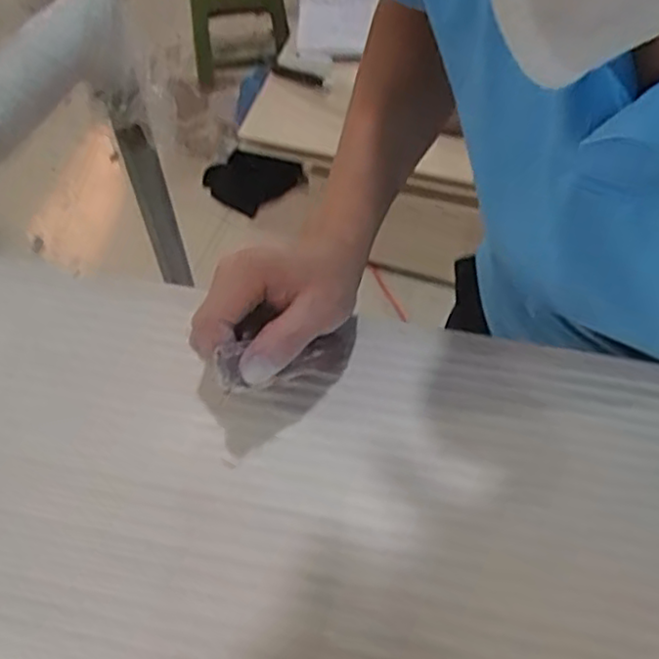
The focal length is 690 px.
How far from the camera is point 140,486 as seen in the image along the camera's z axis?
16.66 inches

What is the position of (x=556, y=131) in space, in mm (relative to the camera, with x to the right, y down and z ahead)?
(102, -89, 310)

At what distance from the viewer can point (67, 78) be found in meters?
0.762

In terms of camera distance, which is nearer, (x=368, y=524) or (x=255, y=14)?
(x=368, y=524)

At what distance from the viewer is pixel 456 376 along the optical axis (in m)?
0.462

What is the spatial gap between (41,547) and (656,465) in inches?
14.90

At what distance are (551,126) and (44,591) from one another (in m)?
0.360

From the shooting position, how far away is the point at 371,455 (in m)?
0.434

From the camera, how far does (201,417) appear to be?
0.452 metres

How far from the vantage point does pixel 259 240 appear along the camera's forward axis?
178.7 centimetres

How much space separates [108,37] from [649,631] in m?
0.790

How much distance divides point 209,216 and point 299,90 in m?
0.460

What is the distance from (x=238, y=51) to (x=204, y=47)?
124 millimetres

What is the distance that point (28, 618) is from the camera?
378 millimetres

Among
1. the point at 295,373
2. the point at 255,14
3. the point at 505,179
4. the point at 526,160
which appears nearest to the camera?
the point at 526,160

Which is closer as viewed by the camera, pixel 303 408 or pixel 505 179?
pixel 505 179

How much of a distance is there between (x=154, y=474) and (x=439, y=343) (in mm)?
203

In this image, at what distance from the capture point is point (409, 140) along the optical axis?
500 millimetres

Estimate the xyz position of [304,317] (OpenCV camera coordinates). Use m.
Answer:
(-0.015, -0.007, 0.409)

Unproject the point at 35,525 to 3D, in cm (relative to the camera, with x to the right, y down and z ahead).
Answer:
(-17.7, 11.8, 41.7)

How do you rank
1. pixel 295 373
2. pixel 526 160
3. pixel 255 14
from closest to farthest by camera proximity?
pixel 526 160, pixel 295 373, pixel 255 14

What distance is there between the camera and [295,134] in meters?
1.509
